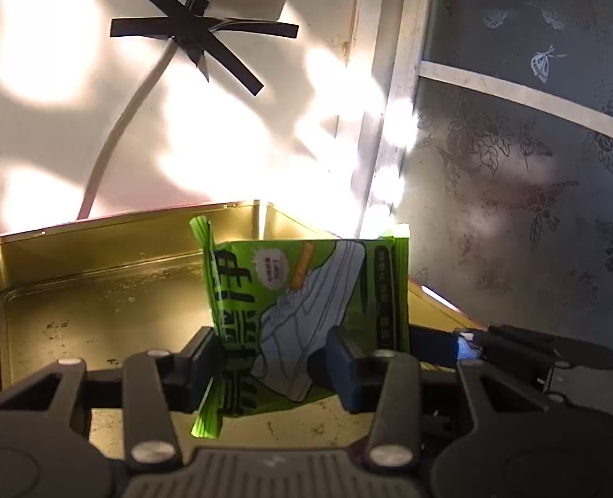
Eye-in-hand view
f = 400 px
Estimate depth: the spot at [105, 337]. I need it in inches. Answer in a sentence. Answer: The spot at [105, 337] has a depth from the camera of 12.0in.
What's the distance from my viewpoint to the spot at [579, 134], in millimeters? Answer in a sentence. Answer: The spot at [579, 134] lies at roughly 391mm from the camera.
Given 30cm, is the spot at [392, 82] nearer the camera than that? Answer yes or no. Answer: No
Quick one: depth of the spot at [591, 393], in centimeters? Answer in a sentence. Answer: The distance between the lens and the spot at [591, 393] is 13.2cm.
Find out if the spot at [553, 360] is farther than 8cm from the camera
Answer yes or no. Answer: Yes
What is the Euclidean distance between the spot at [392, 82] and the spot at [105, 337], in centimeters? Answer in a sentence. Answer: The actual distance between the spot at [392, 82] and the spot at [105, 337] is close to 50.2cm.
